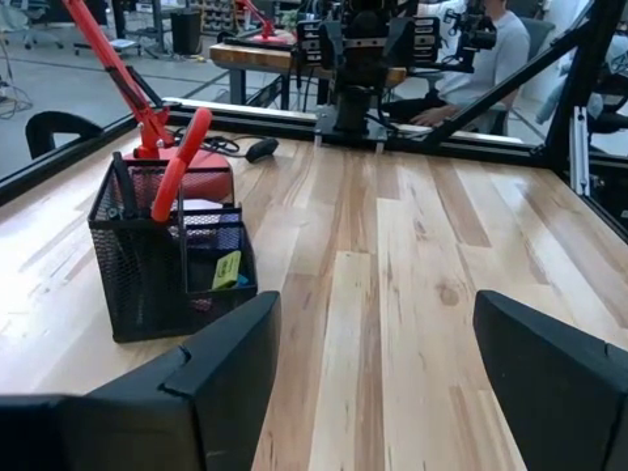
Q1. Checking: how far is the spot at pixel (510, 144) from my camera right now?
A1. 30 in

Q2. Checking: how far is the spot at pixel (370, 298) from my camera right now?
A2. 15 in

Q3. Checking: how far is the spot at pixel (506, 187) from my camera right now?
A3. 25 in

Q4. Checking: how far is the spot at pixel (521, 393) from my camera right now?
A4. 3 in

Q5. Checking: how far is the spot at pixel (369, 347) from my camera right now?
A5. 13 in

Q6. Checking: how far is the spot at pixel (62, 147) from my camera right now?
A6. 24 in

